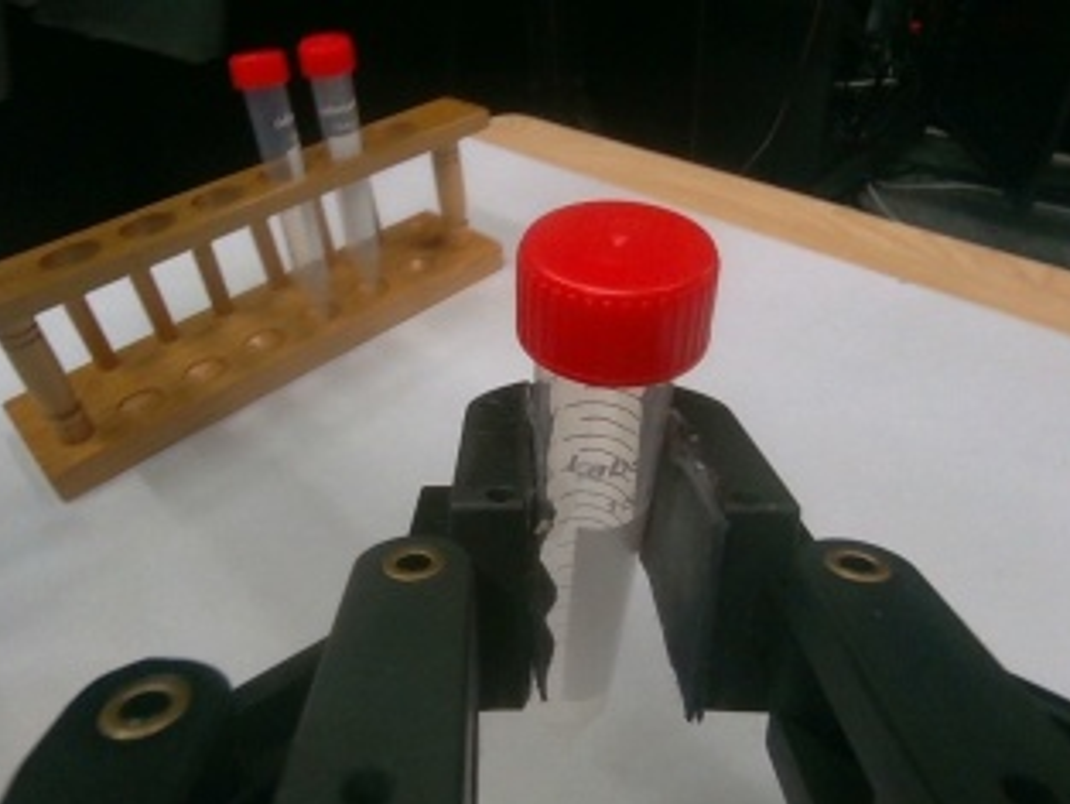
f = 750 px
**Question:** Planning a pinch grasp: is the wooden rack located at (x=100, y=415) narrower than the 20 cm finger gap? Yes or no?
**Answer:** Yes

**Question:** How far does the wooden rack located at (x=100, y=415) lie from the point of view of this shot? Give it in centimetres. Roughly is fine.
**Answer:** Estimated at 31 cm.

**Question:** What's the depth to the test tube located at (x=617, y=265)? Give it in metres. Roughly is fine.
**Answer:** 0.06 m.

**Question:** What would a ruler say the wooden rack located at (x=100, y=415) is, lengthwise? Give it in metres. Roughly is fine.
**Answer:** Looks like 0.22 m.

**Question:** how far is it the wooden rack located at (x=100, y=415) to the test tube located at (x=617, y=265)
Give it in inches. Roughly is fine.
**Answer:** ~12 in

